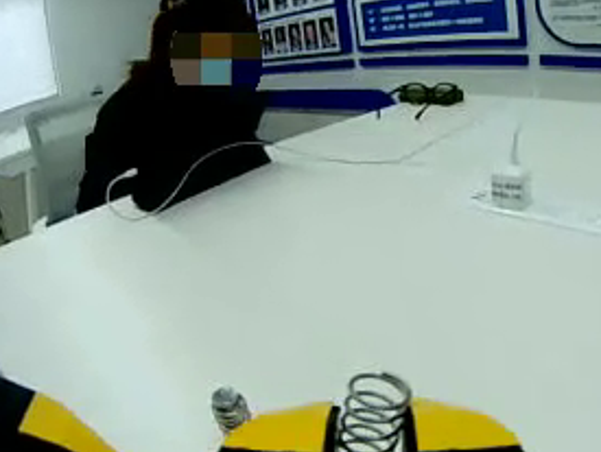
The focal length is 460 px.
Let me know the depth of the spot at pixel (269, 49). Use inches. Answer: about 141.4 inches
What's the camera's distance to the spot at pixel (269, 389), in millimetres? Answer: about 267 millimetres
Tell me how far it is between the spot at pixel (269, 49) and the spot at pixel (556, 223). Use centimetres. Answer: about 355.9 centimetres
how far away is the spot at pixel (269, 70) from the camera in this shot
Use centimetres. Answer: about 370.1 centimetres
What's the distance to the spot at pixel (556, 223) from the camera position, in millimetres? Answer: about 381 millimetres
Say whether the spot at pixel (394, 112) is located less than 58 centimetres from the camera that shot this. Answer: no
